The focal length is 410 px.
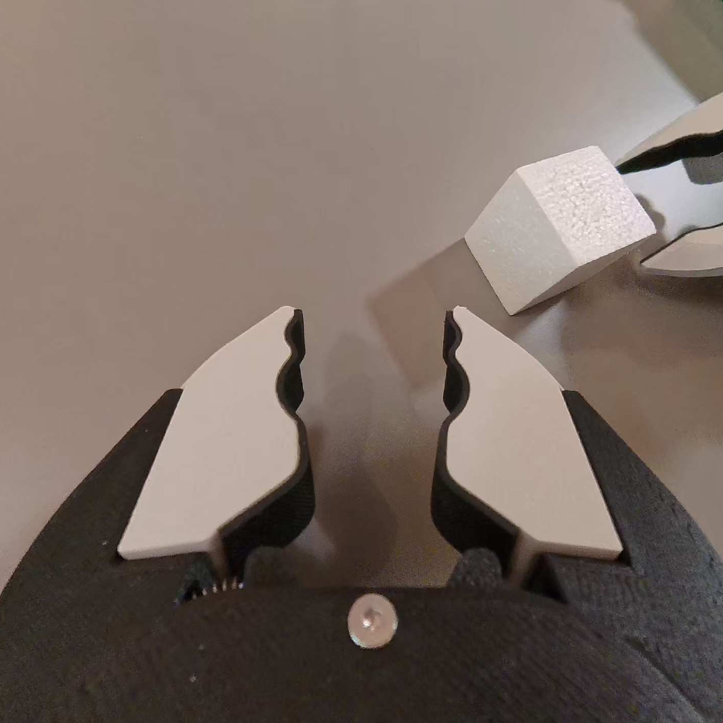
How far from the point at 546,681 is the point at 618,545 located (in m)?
0.025

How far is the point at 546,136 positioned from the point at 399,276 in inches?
5.65

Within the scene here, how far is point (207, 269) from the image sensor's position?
17.2 cm

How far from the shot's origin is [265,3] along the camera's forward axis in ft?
0.727

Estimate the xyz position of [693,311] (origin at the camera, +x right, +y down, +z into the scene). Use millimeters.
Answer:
(187, -29, 221)

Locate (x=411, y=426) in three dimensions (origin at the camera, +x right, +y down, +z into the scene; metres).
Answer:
(0.021, 0.026, 0.171)

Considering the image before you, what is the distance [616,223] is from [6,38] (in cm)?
27.8

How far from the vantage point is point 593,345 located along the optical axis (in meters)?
0.200

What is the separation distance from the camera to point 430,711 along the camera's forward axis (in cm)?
4.5

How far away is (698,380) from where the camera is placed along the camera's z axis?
0.679ft

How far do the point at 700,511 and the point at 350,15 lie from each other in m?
0.323

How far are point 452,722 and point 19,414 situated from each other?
16.2cm

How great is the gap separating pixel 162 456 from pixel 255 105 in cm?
19.1

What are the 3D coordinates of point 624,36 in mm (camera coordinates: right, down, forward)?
(196, -244, 285)

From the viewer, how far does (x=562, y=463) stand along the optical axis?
2.93 inches

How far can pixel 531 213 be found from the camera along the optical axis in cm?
15.8

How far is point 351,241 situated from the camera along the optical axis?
0.623ft

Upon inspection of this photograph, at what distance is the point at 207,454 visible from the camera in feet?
0.259
